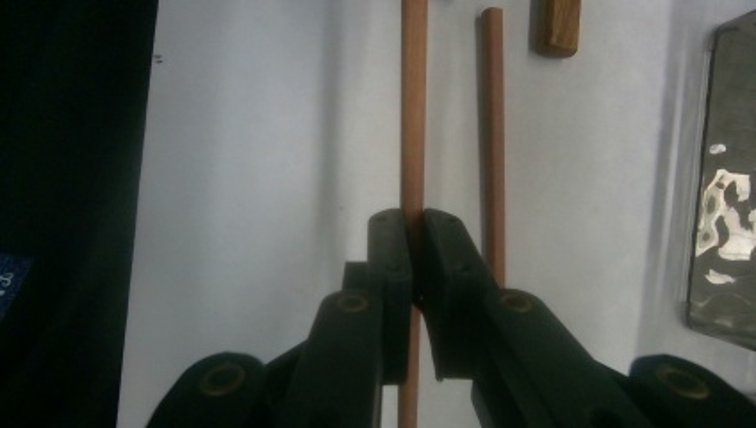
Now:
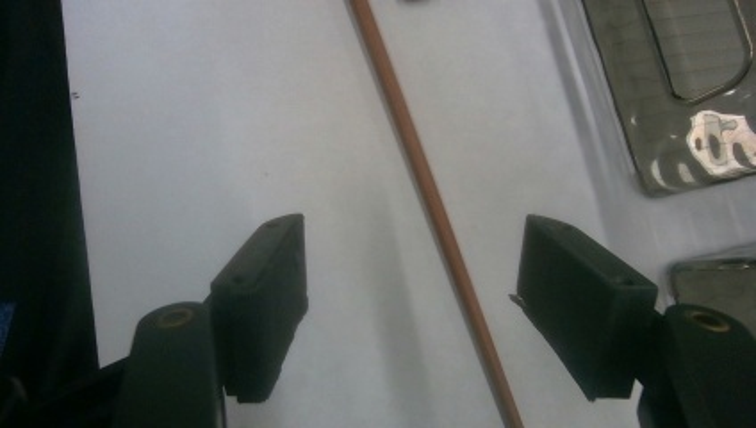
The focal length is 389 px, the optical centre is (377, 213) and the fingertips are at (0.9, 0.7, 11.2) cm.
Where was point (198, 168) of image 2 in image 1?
[273, 182]
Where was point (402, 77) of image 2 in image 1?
[507, 140]
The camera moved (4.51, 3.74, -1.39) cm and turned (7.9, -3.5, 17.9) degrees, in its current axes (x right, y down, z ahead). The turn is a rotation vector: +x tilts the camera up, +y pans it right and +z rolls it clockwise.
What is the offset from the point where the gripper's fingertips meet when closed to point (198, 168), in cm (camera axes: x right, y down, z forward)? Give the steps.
In image 1: (273, 182)
Lens distortion: small
Without the rotation = (273, 182) rotated by (-7.9, 3.5, -17.9) degrees = (301, 264)
Shift in x = 301 - 198 = 103 px
Pixels from centre = 301 - 377 = -76 px
Depth = (focal length · move right - pixels from centre · move ahead) / shift = (389 · 4.51 - (-76) · (-1.39)) / 103 = (1754.39 - 105.64) / 103 = 1648.75 / 103 = 16.0 cm
Right of the camera = (x - centre x) · depth / focal length = (198 - 377) · 16.0 / 389 = -7.4 cm
Down from the camera = (y - centre y) · depth / focal length = (168 - 213) · 16.0 / 389 = -1.9 cm
Offset = (right, down, depth) - fingertips = (-7.4, -1.9, 16.0) - (0.9, 0.7, 11.2) = (-8.3, -2.6, 4.8) cm
Between the fingers? no
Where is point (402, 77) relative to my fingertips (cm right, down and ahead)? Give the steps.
In image 1: (507, 140)
Lens distortion: small
Without the rotation = (507, 140) rotated by (-7.9, 3.5, -17.9) degrees = (510, 153)
Shift in x = 510 - 402 = 108 px
Pixels from centre = 510 - 377 = 133 px
Depth = (focal length · move right - pixels from centre · move ahead) / shift = (389 · 4.51 - 133 · (-1.39)) / 108 = (1754.39 - (-184.87)) / 108 = 1939.26 / 108 = 18.0 cm
Right of the camera = (x - centre x) · depth / focal length = (402 - 377) · 18.0 / 389 = 1.2 cm
Down from the camera = (y - centre y) · depth / focal length = (77 - 213) · 18.0 / 389 = -6.3 cm
Offset = (right, down, depth) - fingertips = (1.2, -6.3, 18.0) - (0.9, 0.7, 11.2) = (0.3, -7.0, 6.8) cm
Between the fingers? no
